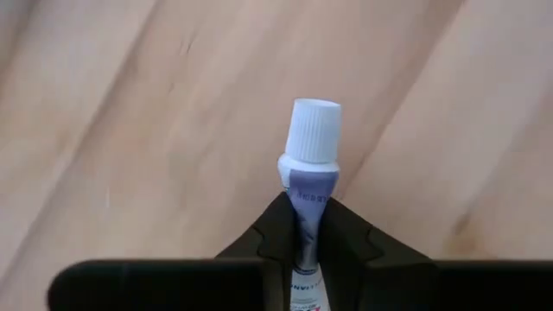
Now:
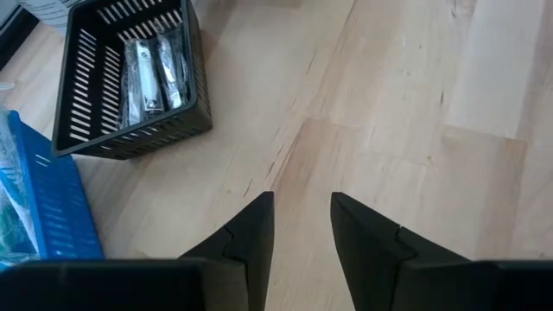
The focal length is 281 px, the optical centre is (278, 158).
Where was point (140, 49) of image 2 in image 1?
out of view
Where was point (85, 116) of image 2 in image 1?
out of view
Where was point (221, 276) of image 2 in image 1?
on the gripper
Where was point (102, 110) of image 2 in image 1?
out of view
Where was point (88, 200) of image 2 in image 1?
out of view
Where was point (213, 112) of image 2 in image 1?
out of view
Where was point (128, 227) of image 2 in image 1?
out of view
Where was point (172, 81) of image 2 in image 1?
out of view
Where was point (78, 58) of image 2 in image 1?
out of view
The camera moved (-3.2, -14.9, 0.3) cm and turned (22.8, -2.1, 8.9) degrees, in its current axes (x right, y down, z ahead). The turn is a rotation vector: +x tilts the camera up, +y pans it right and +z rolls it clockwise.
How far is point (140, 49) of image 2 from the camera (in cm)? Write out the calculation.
Match in image 1: out of view, so can't triangulate
Estimated depth ≈ 25.6 cm
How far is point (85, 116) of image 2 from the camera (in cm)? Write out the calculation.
Match in image 1: out of view, so can't triangulate
Estimated depth ≈ 22.1 cm
